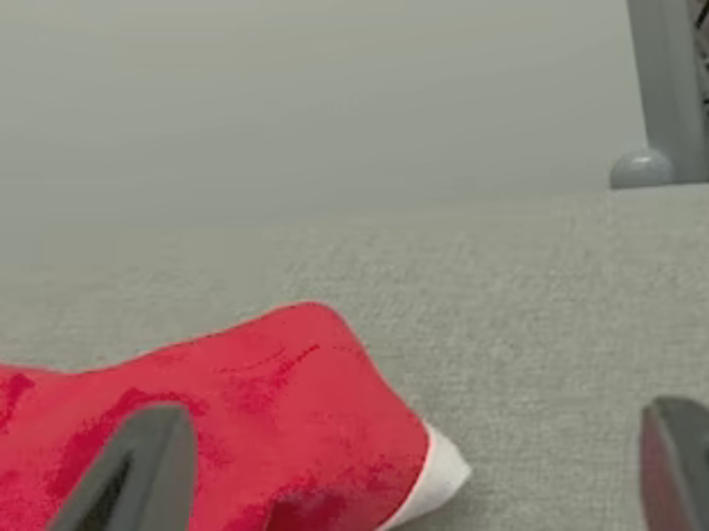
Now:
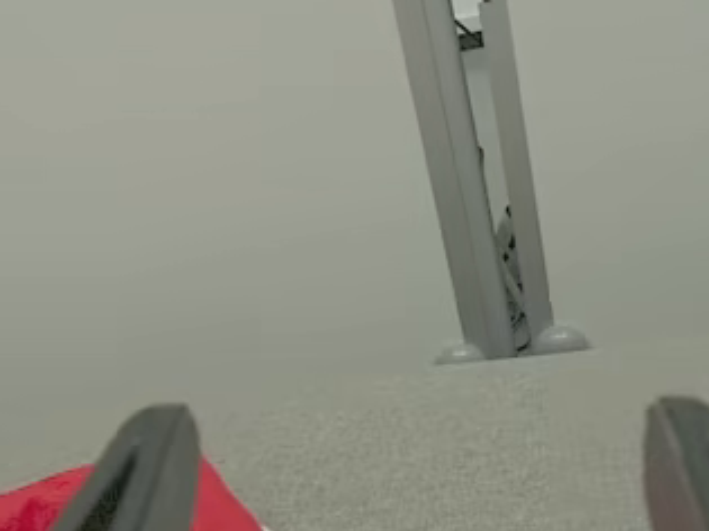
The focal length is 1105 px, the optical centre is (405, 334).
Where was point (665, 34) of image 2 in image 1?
out of view
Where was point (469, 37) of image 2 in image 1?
out of view
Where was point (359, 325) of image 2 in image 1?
[525, 126]
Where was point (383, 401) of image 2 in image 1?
[574, 242]
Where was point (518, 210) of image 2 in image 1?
out of view
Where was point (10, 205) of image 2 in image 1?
out of view
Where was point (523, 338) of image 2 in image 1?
out of view
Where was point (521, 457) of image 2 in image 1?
out of view
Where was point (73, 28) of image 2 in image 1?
out of view
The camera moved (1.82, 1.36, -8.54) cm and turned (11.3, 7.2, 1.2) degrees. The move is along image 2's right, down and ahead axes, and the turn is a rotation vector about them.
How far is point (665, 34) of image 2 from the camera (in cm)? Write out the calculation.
Match in image 1: out of view, so can't triangulate
Estimated depth ≈ 67.8 cm
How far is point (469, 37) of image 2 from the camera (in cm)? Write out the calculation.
Match in image 1: out of view, so can't triangulate
Estimated depth ≈ 69.9 cm
